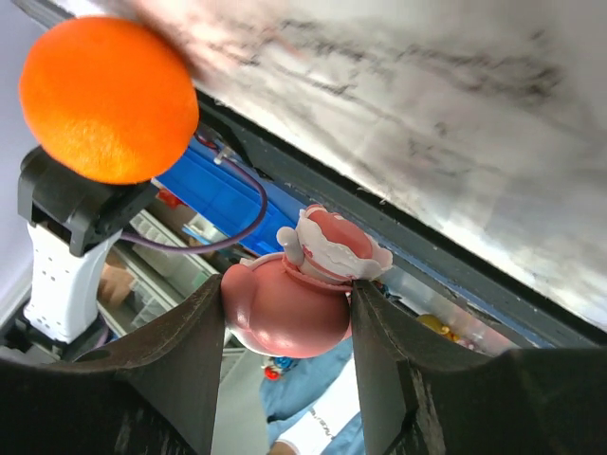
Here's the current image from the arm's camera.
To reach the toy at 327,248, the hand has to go right.
